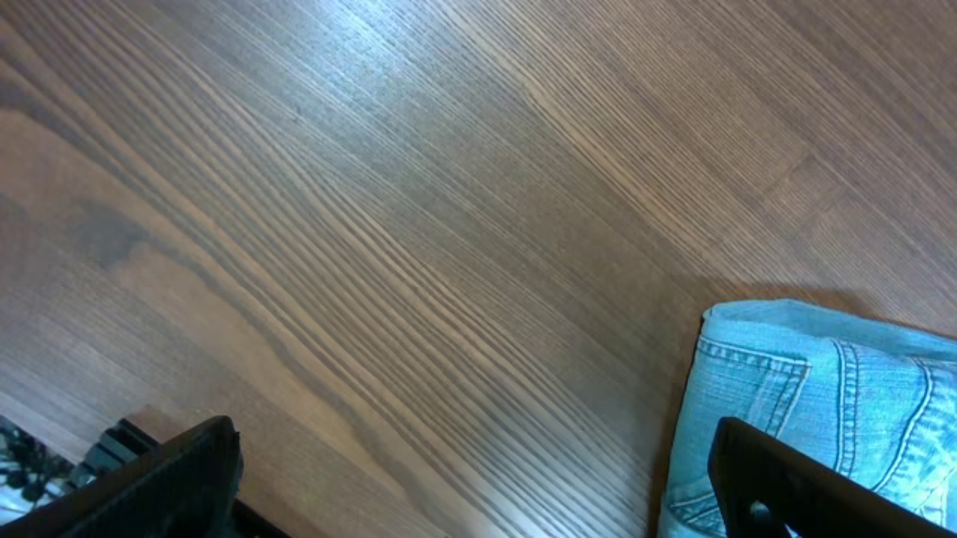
Q: To centre the denim seen at (839, 380) in a zoomed-in view, which direction should the image itself be dragged, right or left?
A: left
Q: In a horizontally flipped, selfie-style version of this photo, is the pocket seen at (745, 381) on the left or right?
A: left
Q: Suppose the image is cut in two down the middle and only the right piece is saved. Is the pocket seen at (745, 381) in the saved piece?
A: yes
